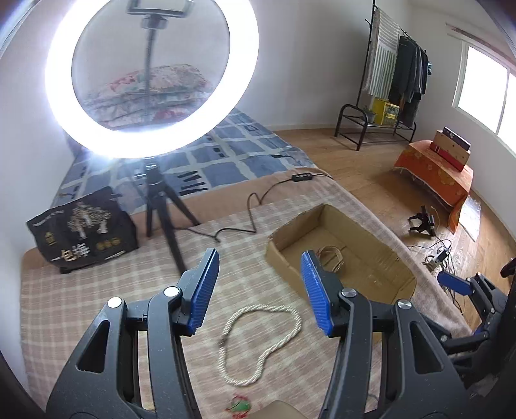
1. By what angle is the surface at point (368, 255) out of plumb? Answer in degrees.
12
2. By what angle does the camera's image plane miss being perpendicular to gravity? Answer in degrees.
49
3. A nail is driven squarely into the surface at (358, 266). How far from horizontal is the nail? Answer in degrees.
88
